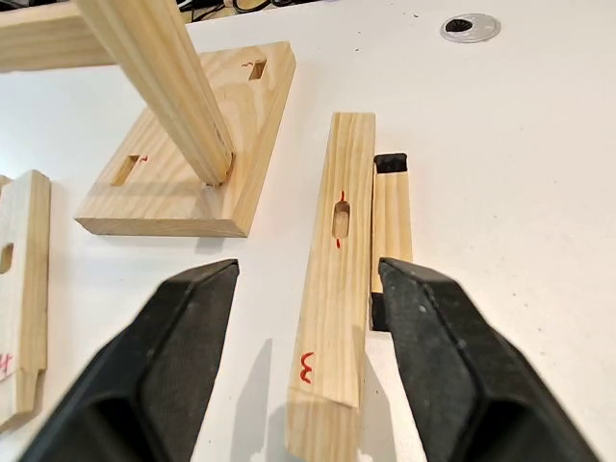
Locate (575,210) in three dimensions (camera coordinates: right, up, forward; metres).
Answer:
(0.166, 0.024, 0.180)

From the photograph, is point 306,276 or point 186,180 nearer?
point 306,276

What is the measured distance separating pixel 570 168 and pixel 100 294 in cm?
33.8

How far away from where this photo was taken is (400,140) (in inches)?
9.35

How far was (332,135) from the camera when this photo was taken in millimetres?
227

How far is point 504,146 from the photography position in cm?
21.5

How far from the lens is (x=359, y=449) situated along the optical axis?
137mm

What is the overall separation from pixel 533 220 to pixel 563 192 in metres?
0.031

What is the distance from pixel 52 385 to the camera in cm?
18.4

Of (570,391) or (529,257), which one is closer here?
(570,391)

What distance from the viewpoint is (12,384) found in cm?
16.4

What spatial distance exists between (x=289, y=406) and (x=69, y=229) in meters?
0.244

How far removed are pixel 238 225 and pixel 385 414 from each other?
0.465ft

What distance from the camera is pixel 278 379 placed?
0.162 m

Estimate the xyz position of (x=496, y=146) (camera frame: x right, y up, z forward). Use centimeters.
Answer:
(13.9, 7.5, 21.6)

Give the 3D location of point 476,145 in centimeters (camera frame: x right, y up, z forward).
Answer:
(12.7, 7.7, 22.0)

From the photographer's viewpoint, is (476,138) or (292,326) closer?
(292,326)

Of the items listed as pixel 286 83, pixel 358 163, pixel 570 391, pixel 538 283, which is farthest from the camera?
pixel 286 83

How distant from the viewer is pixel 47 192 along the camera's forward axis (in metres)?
0.276

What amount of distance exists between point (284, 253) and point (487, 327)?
15.2cm

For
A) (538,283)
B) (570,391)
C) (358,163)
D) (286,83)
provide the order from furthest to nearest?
(286,83) > (358,163) > (538,283) > (570,391)

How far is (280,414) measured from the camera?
152mm

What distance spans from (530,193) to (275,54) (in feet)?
0.853
